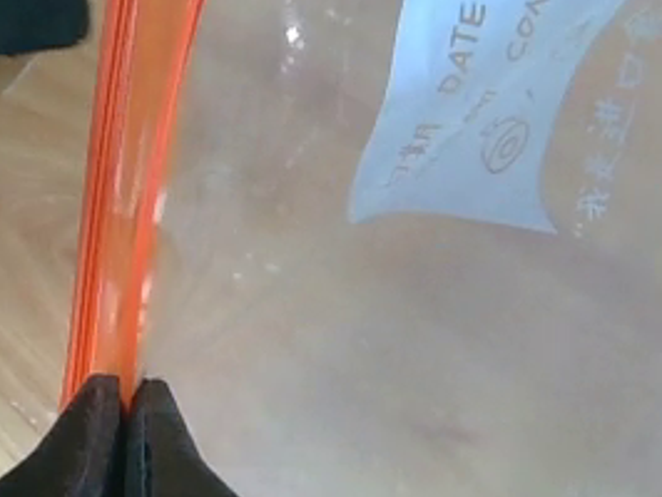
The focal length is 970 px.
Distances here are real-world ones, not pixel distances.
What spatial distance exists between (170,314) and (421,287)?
83mm

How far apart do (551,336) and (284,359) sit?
0.259 ft

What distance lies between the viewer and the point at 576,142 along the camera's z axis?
0.300 meters

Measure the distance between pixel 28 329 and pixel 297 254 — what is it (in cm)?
10.1

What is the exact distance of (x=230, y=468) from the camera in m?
0.302

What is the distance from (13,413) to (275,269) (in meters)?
0.106

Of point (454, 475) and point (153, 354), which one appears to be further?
point (153, 354)

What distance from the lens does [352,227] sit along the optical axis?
12.26 inches

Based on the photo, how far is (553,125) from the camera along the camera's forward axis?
0.303 meters

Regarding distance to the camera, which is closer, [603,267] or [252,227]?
[603,267]

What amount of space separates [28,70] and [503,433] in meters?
0.216

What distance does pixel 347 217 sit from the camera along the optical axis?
0.312 m

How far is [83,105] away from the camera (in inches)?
13.69

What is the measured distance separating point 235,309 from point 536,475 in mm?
104

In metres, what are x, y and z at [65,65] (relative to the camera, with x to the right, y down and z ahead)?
(-0.099, -0.069, 0.354)

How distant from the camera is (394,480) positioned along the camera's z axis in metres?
0.289

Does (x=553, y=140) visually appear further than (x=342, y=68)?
No

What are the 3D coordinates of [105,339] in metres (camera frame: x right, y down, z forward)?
(-0.034, 0.014, 0.143)

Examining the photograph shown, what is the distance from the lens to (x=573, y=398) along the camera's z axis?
283 mm

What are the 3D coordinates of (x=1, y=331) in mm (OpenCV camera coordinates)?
(-118, 30, 335)

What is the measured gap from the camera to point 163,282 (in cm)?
32.4
